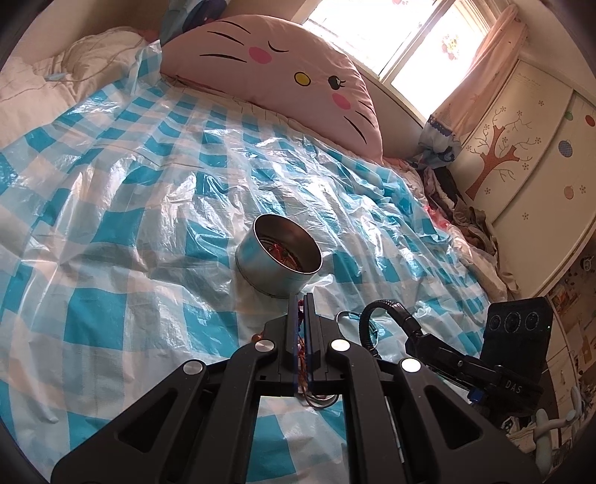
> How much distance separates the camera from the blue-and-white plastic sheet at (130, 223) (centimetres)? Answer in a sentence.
Measured from the camera, the blue-and-white plastic sheet at (130, 223) is 20.2 cm away.
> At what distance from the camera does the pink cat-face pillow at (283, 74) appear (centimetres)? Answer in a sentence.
The range from the camera to the pink cat-face pillow at (283, 74) is 71.6 cm.
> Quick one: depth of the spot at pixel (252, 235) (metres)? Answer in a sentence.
Looking through the camera, the spot at pixel (252, 235) is about 0.247 m away.
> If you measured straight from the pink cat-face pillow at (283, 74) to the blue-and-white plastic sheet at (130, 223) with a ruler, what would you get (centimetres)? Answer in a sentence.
Measured in 3D, the distance from the pink cat-face pillow at (283, 74) to the blue-and-white plastic sheet at (130, 223) is 82.3 cm.
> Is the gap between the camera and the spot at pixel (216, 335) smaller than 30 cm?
yes
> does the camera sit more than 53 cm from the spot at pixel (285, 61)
yes
